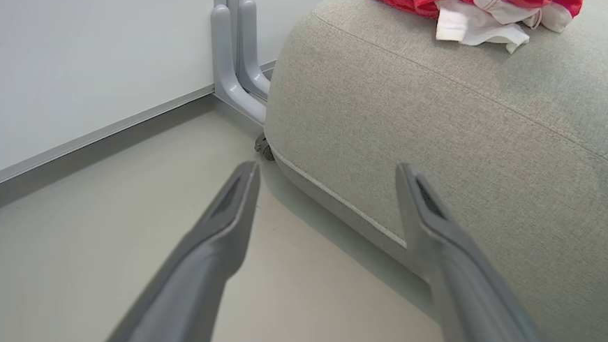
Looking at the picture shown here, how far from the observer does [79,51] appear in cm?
47.6

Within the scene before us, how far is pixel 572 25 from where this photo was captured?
0.423 m

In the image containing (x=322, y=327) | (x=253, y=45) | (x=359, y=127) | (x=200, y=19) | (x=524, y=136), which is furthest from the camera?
(x=253, y=45)

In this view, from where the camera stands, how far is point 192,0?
0.566m

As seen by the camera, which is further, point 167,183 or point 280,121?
point 167,183

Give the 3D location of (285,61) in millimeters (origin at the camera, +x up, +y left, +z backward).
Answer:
(148, 23, -454)

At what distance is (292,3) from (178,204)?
50.9cm

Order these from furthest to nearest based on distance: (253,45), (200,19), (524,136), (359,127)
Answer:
1. (253,45)
2. (200,19)
3. (359,127)
4. (524,136)

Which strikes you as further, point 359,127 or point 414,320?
point 414,320

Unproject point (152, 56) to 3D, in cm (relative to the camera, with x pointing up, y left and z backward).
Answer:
(19.3, 25.2, -56.7)

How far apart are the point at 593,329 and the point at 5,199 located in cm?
79.6

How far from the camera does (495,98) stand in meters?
0.325

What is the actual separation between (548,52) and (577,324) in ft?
0.970

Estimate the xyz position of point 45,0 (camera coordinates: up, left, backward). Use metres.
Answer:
(0.211, 0.321, -0.411)

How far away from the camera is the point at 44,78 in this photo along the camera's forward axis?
1.508 feet

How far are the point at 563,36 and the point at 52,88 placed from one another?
682mm

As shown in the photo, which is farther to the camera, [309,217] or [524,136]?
[309,217]

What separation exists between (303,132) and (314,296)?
24.0cm

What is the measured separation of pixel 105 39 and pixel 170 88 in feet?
0.496

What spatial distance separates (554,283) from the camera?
13.26 inches

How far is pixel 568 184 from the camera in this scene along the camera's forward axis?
0.299 m

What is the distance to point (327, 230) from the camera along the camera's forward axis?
1.929ft

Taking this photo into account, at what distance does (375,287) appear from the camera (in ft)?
1.727
